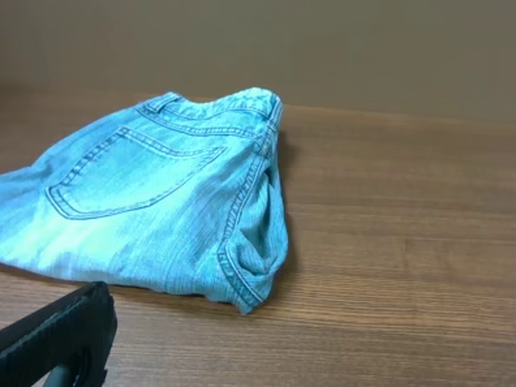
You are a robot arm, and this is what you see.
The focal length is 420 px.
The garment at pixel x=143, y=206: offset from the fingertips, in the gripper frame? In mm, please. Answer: Left: 137 mm, down: 107 mm and forward: 203 mm.
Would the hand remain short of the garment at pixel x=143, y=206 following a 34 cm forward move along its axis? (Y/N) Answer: N.
